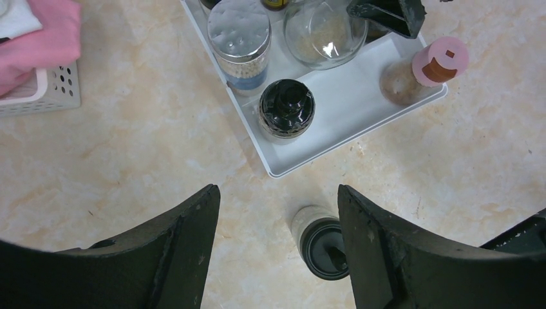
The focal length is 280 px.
Ranking the white perforated basket seen at (x=38, y=96) and pixel (x=226, y=260) by depth, the farther comes out as pixel (x=226, y=260).
By my estimate, the pink cloth seen at (x=51, y=38) is 0.289 m from the camera.
Depth-wise, of pixel (x=326, y=76) and pixel (x=185, y=292), the nearer is pixel (x=185, y=292).
